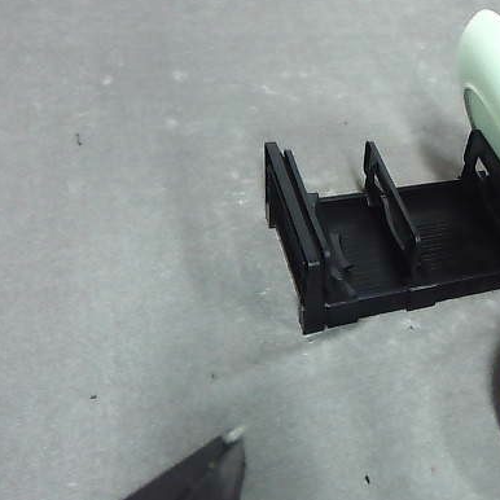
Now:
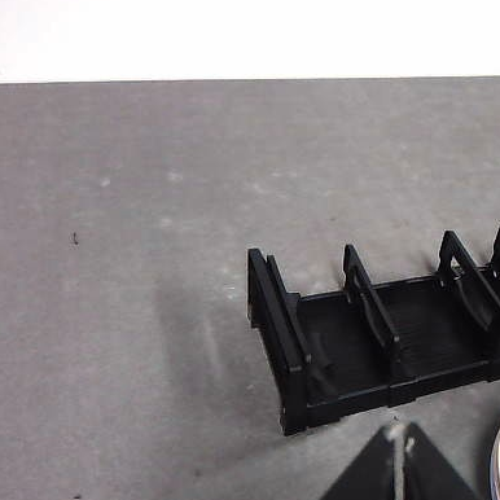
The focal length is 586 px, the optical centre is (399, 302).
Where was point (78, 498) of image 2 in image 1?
[94, 398]
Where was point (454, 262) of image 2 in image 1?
[479, 165]
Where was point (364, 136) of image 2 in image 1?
[379, 34]
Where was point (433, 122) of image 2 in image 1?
[453, 19]
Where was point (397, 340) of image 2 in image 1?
[418, 242]
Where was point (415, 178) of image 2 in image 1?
[433, 80]
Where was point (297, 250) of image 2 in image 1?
[309, 155]
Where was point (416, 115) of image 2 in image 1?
[435, 12]
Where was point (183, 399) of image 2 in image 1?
[196, 304]
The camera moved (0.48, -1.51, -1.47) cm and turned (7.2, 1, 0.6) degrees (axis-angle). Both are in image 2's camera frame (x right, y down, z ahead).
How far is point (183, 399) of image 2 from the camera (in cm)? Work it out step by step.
Match in image 1: (196, 304)
Lens distortion: small
Corrected for the turn = (196, 304) rotated by (-7.2, -1, -0.6) degrees = (183, 381)
Disparity in y = 381 - 399 = -18 px
Pixels from centre = 381 - 302 = 79 px
Depth = (focal length · move down - pixels from centre · move ahead) / disparity = (586 · (-1.51) - 79 · (-1.47)) / (-18) = (-884.86 - (-116.13)) / (-18) = -768.73 / (-18) = 42.7 cm
